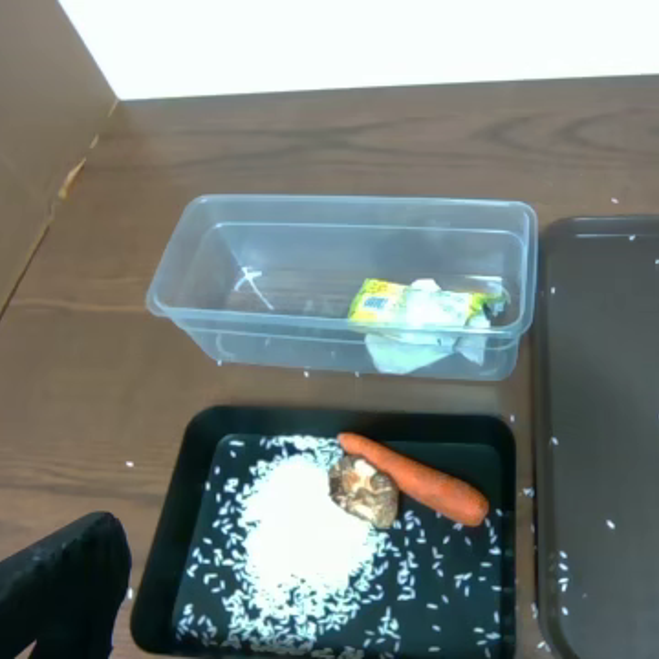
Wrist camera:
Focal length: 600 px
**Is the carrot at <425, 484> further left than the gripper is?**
No

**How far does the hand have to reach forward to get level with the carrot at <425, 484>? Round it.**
29 centimetres

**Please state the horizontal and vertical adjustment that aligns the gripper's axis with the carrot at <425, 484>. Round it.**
1 centimetre right and 24 centimetres down

